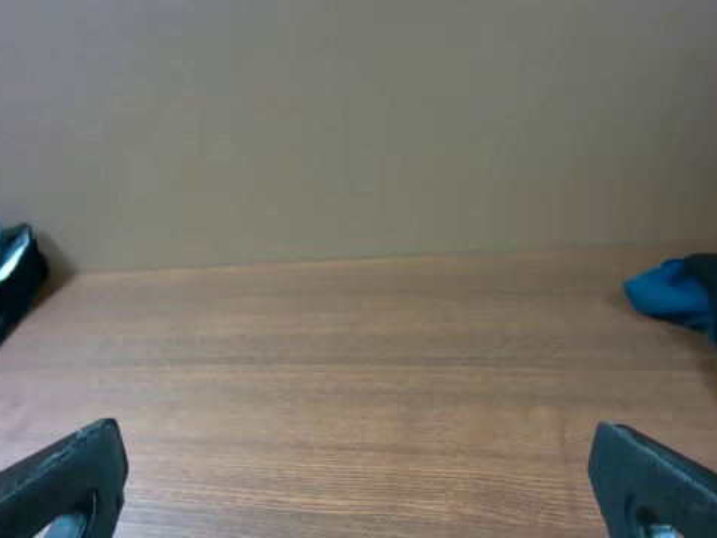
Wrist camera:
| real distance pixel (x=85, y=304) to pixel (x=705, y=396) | 0.68 m. |
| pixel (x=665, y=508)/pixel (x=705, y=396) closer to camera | Pixel (x=665, y=508). |
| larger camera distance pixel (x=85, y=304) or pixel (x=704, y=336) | Pixel (x=85, y=304). |
